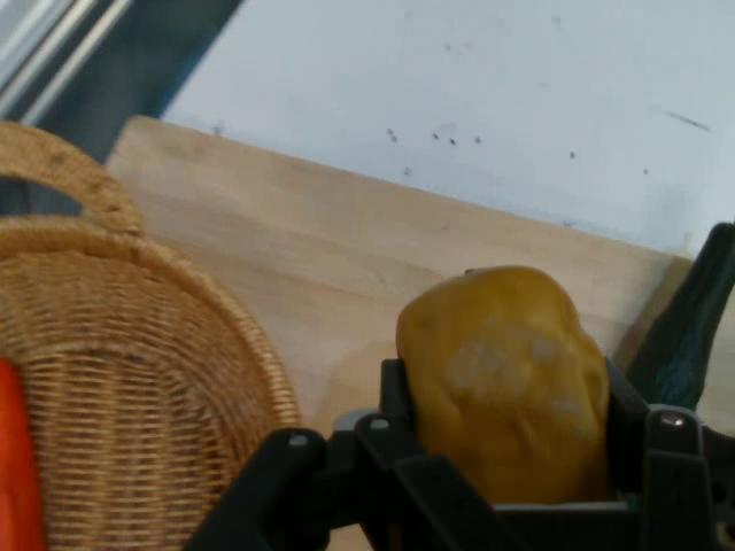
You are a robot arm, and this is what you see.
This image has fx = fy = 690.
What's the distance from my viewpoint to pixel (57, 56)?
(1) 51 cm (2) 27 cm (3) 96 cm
1
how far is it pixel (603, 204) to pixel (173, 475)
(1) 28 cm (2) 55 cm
1
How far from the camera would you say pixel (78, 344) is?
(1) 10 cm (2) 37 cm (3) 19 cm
2
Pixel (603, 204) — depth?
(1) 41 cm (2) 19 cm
1
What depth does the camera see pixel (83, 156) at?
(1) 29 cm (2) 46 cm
1
